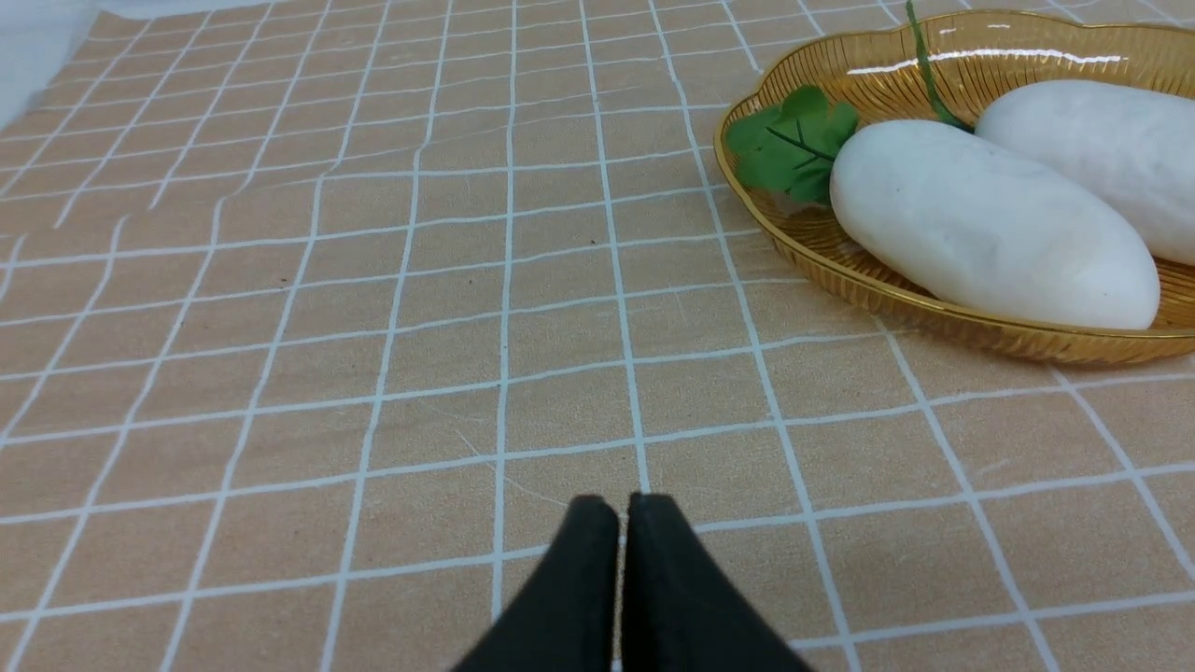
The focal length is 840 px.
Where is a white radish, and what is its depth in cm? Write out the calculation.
Location: (985, 227)
Edges: (834, 165), (1159, 302)
Apparent size = sqrt((1159 - 834)**2 + (302 - 165)**2) = 353 px
Physical size ~ 12.2 cm
Depth = focal length * physical size / apparent size = 840 * 12.2 / 353 = 29.0 cm
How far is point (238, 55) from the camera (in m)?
0.612
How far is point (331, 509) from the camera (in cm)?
28.6
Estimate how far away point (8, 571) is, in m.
0.279
